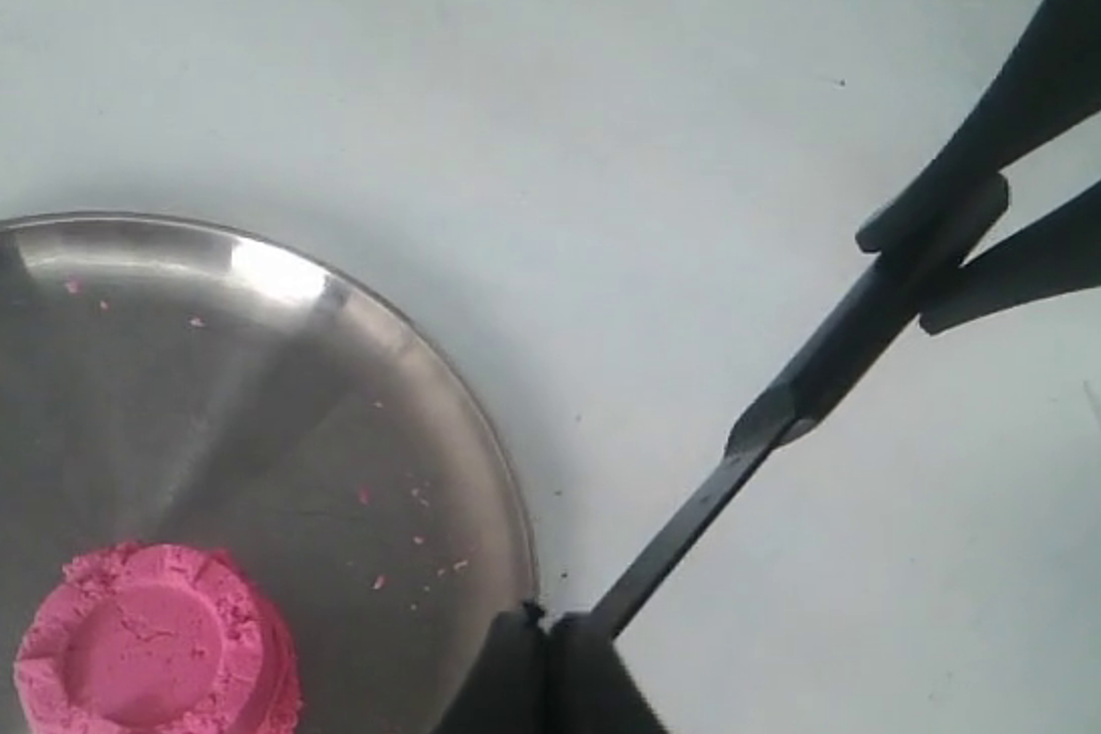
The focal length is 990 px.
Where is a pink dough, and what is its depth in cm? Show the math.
Location: (154, 676)
Edges: (23, 703), (294, 651)
Apparent size = √((294 − 23)² + (703 − 651)²) = 276 px
Real size ≈ 7.5 cm
Distance from the camera = focal length × real size ÷ apparent size = 990 × 7.5 ÷ 276 = 26.9 cm
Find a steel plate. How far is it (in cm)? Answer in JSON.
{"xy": [398, 368], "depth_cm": 35.8}
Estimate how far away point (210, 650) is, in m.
0.280
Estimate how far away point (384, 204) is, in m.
0.403
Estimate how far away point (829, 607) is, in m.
0.369
